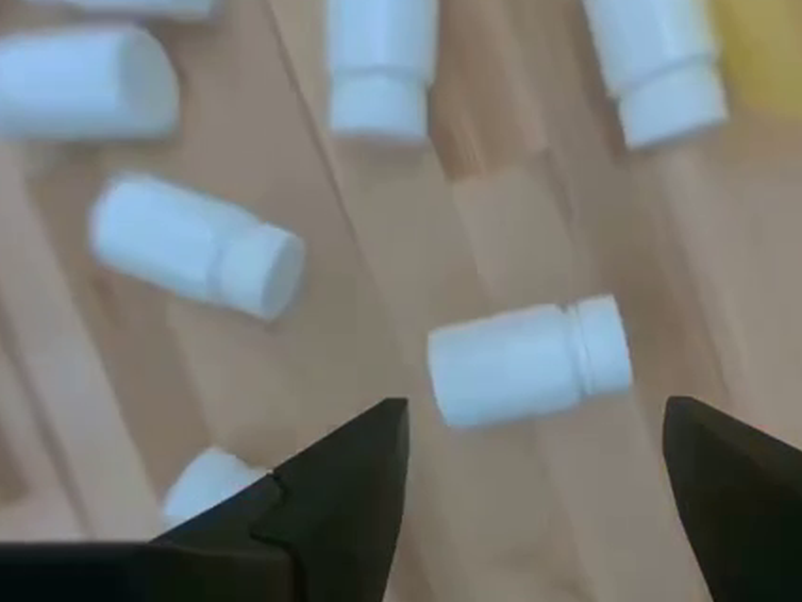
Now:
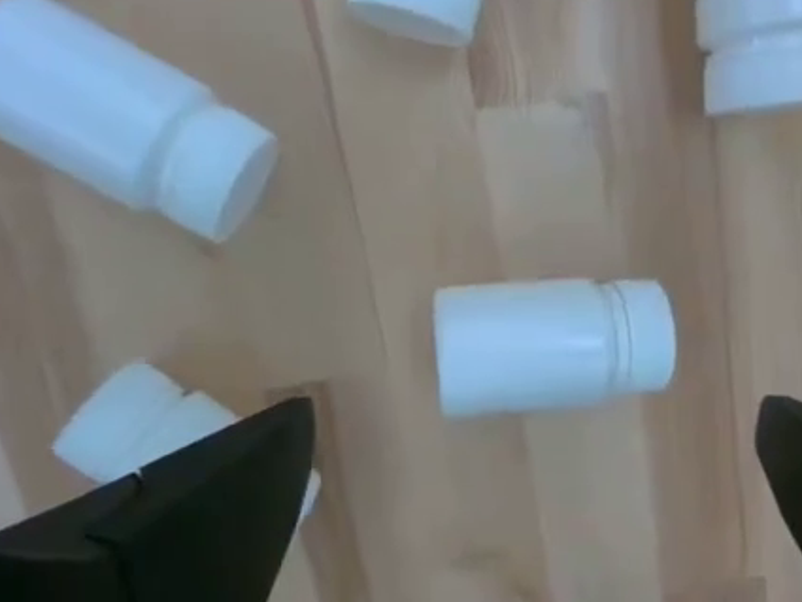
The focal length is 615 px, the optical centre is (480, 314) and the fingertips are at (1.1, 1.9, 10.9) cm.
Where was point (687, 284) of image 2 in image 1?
[653, 290]
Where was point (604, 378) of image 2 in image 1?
[573, 384]
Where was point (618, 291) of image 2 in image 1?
[576, 310]
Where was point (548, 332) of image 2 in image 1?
[516, 351]
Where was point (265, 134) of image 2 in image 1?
[287, 238]
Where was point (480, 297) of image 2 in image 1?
[462, 333]
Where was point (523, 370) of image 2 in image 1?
[501, 385]
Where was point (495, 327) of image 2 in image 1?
[473, 353]
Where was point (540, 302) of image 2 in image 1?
[509, 328]
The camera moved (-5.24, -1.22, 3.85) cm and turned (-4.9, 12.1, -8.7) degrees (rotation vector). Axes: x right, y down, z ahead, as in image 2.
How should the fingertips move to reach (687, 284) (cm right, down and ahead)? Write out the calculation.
Same point in image 1: (653, 290)
Lens distortion: small
With the camera's turn undone = (653, 290) rotated by (4.9, -12.1, 8.7) degrees = (525, 255)
Parallax in x = 525 - 687 = -162 px
Pixels from centre = 525 - 480 = 45 px
Depth = (focal length * move right - pixels from centre * move ahead) / parallax = (615 * (-5.24) - 45 * 3.85) / (-162) = (-3222.6 - 173.25) / (-162) = -3395.85 / (-162) = 21.0 cm
Right of the camera = (x - centre x) * depth / focal length = (687 - 480) * 21.0 / 615 = 7.1 cm
Down from the camera = (y - centre y) * depth / focal length = (284 - 314) * 21.0 / 615 = -1.0 cm
From the fingertips = (right, down, depth) - fingertips = (7.1, -1.0, 21.0) - (1.1, 1.9, 10.9) = (6.0, -2.9, 10.1) cm
Between the fingers? no
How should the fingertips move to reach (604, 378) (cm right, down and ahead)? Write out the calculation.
Same point in image 1: (573, 384)
Lens distortion: small
With the camera's turn undone = (573, 384) rotated by (4.9, -12.1, 8.7) degrees = (435, 334)
Parallax in x = 435 - 604 = -169 px
Pixels from centre = 435 - 480 = -45 px
Depth = (focal length * move right - pixels from centre * move ahead) / parallax = (615 * (-5.24) - (-45) * 3.85) / (-169) = (-3222.6 - (-173.25)) / (-169) = -3049.35 / (-169) = 18.0 cm
Right of the camera = (x - centre x) * depth / focal length = (604 - 480) * 18.0 / 615 = 3.6 cm
Down from the camera = (y - centre y) * depth / focal length = (378 - 314) * 18.0 / 615 = 1.9 cm
From the fingertips = (right, down, depth) - fingertips = (3.6, 1.9, 18.0) - (1.1, 1.9, 10.9) = (2.5, 0.0, 7.1) cm
Between the fingers? no
